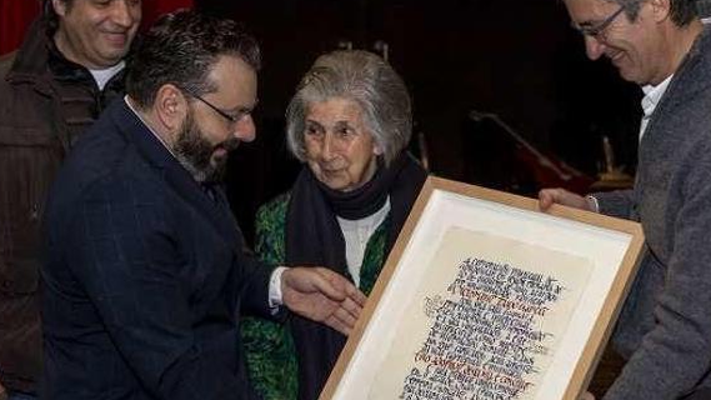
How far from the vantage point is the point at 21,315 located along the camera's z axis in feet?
9.84

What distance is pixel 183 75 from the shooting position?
7.88 feet

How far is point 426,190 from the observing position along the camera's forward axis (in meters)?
2.81

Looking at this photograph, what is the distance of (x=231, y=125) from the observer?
245 centimetres

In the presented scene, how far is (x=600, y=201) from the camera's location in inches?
115

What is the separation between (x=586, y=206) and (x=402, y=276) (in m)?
0.38

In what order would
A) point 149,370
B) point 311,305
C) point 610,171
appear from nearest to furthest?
point 149,370 < point 311,305 < point 610,171

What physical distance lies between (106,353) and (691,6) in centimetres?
110

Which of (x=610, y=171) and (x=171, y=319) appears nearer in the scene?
(x=171, y=319)

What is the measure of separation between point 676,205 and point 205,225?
0.75 m

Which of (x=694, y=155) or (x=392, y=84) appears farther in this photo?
(x=392, y=84)

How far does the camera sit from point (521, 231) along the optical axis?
106 inches

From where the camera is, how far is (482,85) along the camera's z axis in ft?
26.1

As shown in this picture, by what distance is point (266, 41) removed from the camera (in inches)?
268

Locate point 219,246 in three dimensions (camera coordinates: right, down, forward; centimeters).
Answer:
(-22, 8, 241)

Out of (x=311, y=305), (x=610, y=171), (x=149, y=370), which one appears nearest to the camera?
(x=149, y=370)

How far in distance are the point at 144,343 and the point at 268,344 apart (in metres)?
0.67

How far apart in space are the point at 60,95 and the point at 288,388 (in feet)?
2.45

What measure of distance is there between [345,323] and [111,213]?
0.66 meters

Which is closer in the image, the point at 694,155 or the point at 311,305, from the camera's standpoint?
the point at 694,155

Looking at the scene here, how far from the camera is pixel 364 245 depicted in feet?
9.69

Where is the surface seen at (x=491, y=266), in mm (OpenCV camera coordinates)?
(245, 120, 2700)

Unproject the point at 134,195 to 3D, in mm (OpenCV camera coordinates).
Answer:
(-341, -7, 2321)
